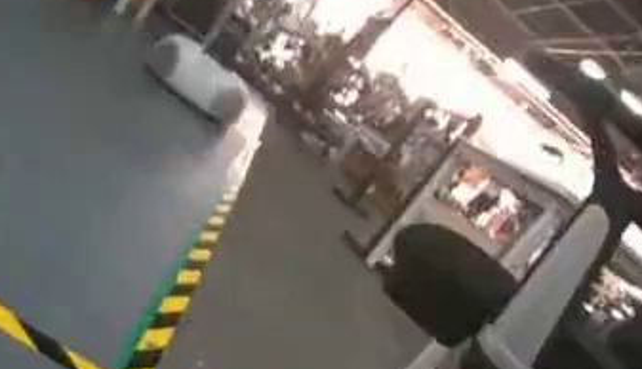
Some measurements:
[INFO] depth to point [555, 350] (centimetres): 62.0
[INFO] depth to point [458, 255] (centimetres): 74.0
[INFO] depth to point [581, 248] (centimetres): 60.4
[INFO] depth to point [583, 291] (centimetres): 59.8
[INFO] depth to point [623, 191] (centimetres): 61.0
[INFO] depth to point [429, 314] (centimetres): 74.7
